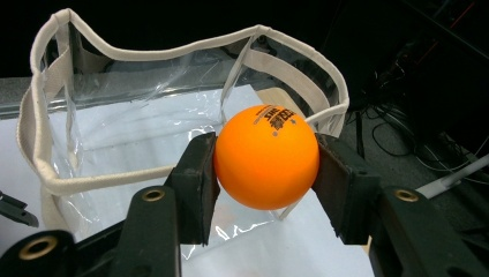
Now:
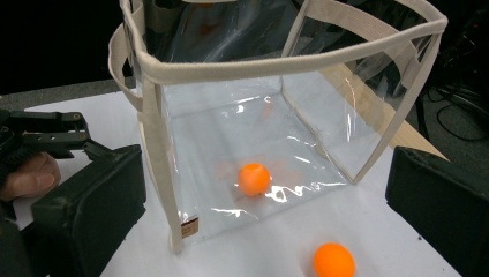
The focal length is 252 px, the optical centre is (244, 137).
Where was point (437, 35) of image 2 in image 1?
[341, 114]
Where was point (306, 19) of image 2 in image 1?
[243, 65]
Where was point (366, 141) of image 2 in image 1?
hidden
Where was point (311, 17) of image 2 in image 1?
[248, 65]
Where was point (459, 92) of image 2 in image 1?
[391, 112]
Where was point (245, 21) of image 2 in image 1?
[180, 70]
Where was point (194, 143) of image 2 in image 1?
hidden
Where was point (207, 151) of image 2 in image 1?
[141, 185]
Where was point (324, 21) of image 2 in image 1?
[259, 70]
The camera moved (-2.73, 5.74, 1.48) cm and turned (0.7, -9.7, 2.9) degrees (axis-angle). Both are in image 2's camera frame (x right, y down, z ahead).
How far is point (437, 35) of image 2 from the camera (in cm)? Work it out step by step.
In image 1: (341, 114)
Lens distortion: small
With the camera's turn undone = (341, 114) rotated by (-0.7, 9.7, -2.9) degrees = (392, 109)
Disparity in y = 109 - 35 = 74 px
Pixels from centre = 109 - 137 = -28 px
Depth = (focal length * move down - pixels from centre * move ahead) / disparity = (252 * 5.74 - (-28) * 1.48) / 74 = (1446.48 - (-41.44)) / 74 = 1487.92 / 74 = 20.1 cm
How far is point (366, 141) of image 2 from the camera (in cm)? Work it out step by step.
In image 1: hidden, so can't triangulate
Estimated depth ~ 38.8 cm
